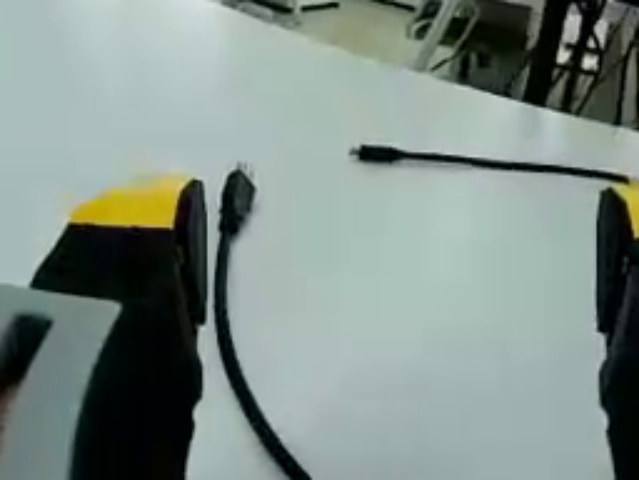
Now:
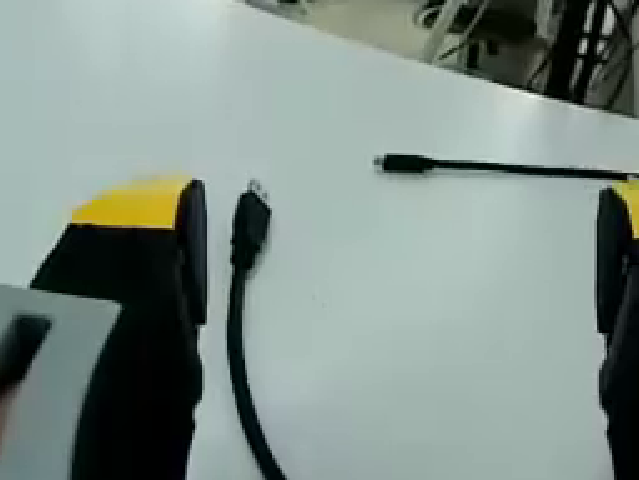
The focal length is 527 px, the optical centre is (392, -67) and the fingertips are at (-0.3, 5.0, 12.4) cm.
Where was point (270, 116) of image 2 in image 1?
[264, 115]
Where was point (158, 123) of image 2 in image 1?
[157, 125]
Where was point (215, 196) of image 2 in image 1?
[212, 182]
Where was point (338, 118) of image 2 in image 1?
[326, 119]
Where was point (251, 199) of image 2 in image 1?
[238, 177]
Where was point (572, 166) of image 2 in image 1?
[540, 164]
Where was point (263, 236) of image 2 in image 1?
[248, 208]
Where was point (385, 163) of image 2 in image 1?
[361, 154]
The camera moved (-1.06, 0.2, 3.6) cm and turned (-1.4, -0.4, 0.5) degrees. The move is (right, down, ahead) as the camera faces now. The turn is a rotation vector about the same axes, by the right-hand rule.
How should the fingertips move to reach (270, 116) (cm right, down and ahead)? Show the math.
Match in image 1: (264, 115)
Lens distortion: too large to triangulate
Estimated depth ≈ 34.2 cm
Right of the camera ≈ -8.4 cm
Down from the camera ≈ 12.6 cm
Offset = (right, down, depth) − fingertips = (-8.4, 12.6, 34.2) − (-0.3, 5.0, 12.4) = (-8.1, 7.6, 21.8) cm
Between the fingers? no
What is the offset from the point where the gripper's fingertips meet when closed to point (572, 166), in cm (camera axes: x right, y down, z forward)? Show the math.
Match in image 1: (540, 164)
Lens distortion: too large to triangulate
Estimated depth ≈ 31.9 cm
Right of the camera ≈ 12.3 cm
Down from the camera ≈ 15.8 cm
Offset = (right, down, depth) − fingertips = (12.3, 15.8, 31.9) − (-0.3, 5.0, 12.4) = (12.6, 10.8, 19.5) cm
Between the fingers? no
